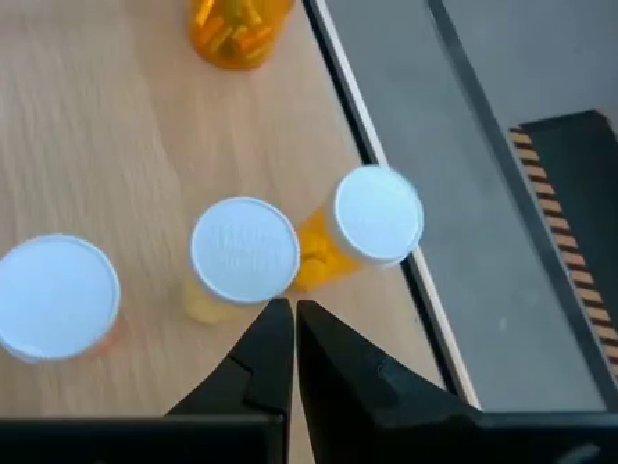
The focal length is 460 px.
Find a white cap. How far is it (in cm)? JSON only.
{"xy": [54, 285], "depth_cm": 9.5}
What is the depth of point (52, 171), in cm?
16.3
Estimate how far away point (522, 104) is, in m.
1.647
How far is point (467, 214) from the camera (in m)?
1.444
